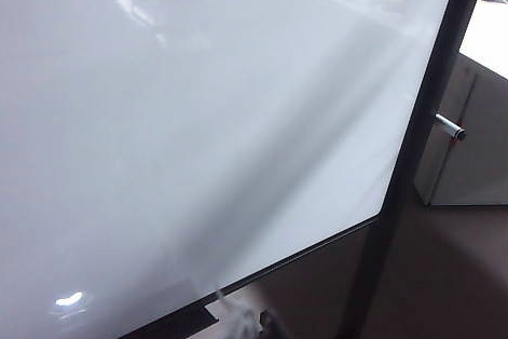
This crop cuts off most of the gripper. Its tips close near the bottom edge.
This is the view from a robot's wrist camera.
Tell me how much farther the gripper must advance to line up with the whiteboard at 190,55. Round it. Answer: 33 centimeters in the pointing direction.
Estimate how far the whiteboard at 190,55 sits to the left or right of the gripper tips. Round it. Answer: Maybe 9 centimeters to the left.
